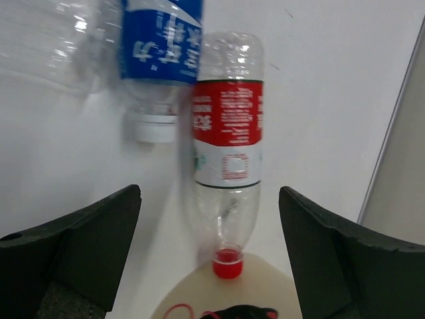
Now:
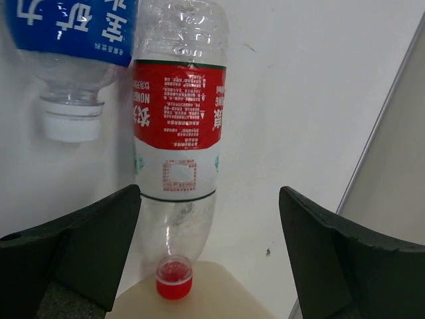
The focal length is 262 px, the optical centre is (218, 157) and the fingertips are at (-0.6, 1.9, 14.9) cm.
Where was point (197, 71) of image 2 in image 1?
[245, 85]
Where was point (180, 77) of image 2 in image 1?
[233, 90]
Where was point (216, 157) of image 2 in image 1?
[260, 152]
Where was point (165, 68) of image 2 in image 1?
[221, 84]
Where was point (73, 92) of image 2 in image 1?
[159, 105]
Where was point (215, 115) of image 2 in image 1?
[258, 118]
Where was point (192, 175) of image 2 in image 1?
[244, 166]
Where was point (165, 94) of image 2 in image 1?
[222, 104]
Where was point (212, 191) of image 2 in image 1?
[259, 180]
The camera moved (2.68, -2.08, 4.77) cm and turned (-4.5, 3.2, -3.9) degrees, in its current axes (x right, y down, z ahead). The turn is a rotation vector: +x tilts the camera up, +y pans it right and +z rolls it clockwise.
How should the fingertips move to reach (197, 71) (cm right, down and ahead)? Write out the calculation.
Match in image 1: (245, 85)
Lens distortion: small
With the camera's turn undone = (245, 85) rotated by (4.5, -3.2, 3.9) degrees = (236, 64)
Parallax in x = 236 - 197 = 39 px
Pixels from centre = 236 - 218 = 18 px
Depth = (focal length * move right - pixels from centre * move ahead) / parallax = (262 * 2.68 - 18 * 4.77) / 39 = (702.16 - 85.86) / 39 = 616.3 / 39 = 15.8 cm
Right of the camera = (x - centre x) * depth / focal length = (197 - 218) * 15.8 / 262 = -1.3 cm
Down from the camera = (y - centre y) * depth / focal length = (71 - 157) * 15.8 / 262 = -5.2 cm
Offset = (right, down, depth) - fingertips = (-1.3, -5.2, 15.8) - (-0.6, 1.9, 14.9) = (-0.7, -7.1, 0.9) cm
Would closing now pinch that exact spot? no
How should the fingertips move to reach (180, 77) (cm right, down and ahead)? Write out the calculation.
Match in image 1: (233, 90)
Lens distortion: small
With the camera's turn undone = (233, 90) rotated by (4.5, -3.2, 3.9) degrees = (224, 68)
Parallax in x = 224 - 180 = 44 px
Pixels from centre = 224 - 218 = 6 px
Depth = (focal length * move right - pixels from centre * move ahead) / parallax = (262 * 2.68 - 6 * 4.77) / 44 = (702.16 - 28.62) / 44 = 673.54 / 44 = 15.3 cm
Right of the camera = (x - centre x) * depth / focal length = (180 - 218) * 15.3 / 262 = -2.2 cm
Down from the camera = (y - centre y) * depth / focal length = (77 - 157) * 15.3 / 262 = -4.7 cm
Offset = (right, down, depth) - fingertips = (-2.2, -4.7, 15.3) - (-0.6, 1.9, 14.9) = (-1.6, -6.6, 0.4) cm
Would closing now pinch that exact spot? no
